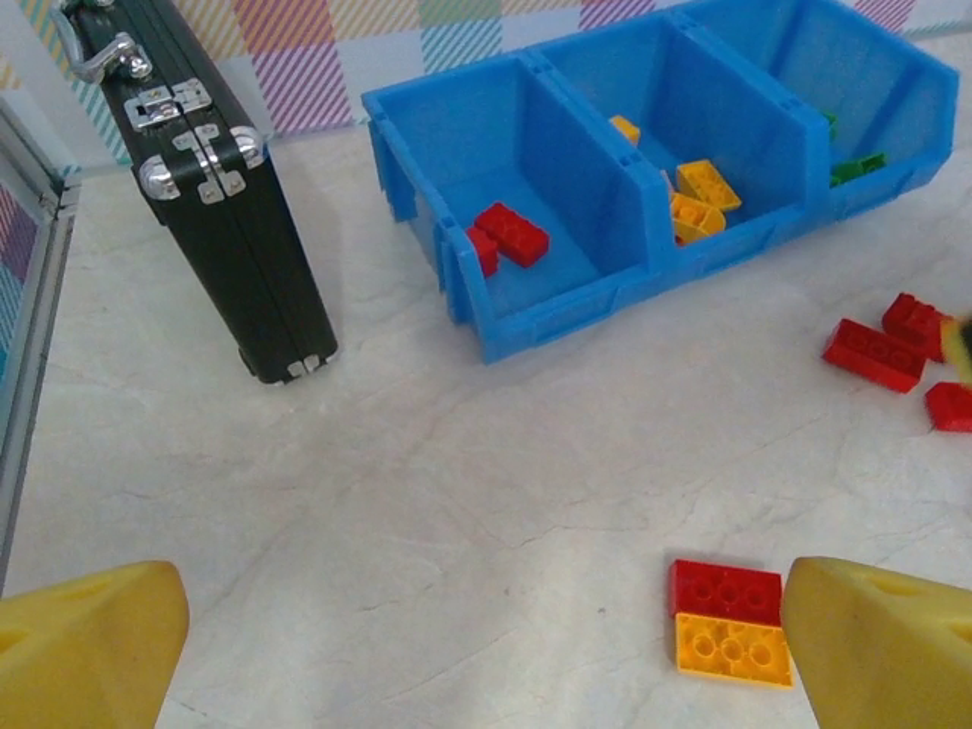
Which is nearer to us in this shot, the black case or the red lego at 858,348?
The black case.
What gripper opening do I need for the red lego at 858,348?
3.7 cm.
